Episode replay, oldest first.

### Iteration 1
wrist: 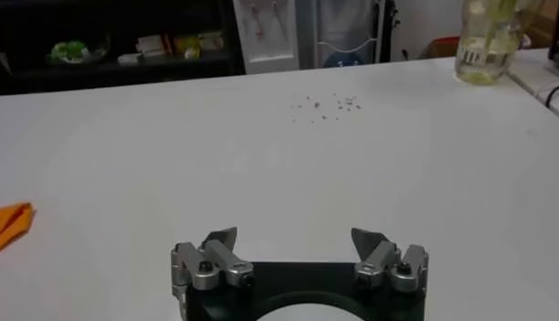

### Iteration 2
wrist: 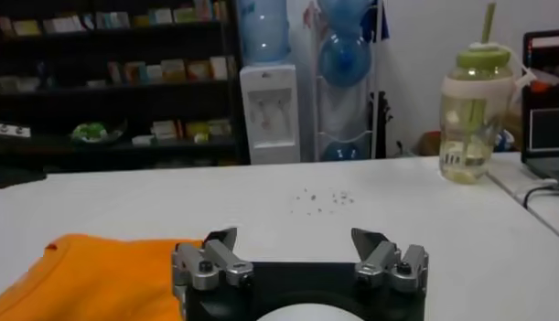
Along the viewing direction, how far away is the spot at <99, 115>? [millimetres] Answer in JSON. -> {"answer_mm": 2113}
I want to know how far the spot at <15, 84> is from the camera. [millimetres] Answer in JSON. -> {"answer_mm": 1960}
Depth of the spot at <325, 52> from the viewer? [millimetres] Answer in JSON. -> {"answer_mm": 1561}
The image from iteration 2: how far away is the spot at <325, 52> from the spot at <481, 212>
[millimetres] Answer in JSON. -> {"answer_mm": 1264}
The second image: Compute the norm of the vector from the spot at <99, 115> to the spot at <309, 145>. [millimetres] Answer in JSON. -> {"answer_mm": 1496}
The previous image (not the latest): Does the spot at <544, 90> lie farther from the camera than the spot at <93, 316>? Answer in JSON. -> {"answer": true}
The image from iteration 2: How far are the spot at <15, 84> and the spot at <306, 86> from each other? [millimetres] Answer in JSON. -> {"answer_mm": 1908}
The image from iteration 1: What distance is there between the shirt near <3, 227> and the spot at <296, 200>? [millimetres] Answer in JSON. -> {"answer_mm": 365}
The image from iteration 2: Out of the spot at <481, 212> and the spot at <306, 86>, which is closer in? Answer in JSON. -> {"answer": "spot at <481, 212>"}
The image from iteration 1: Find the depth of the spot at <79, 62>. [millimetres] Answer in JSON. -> {"answer_mm": 1748}
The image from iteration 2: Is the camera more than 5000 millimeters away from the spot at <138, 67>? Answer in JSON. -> {"answer": false}
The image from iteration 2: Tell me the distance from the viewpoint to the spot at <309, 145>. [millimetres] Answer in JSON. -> {"answer_mm": 2113}
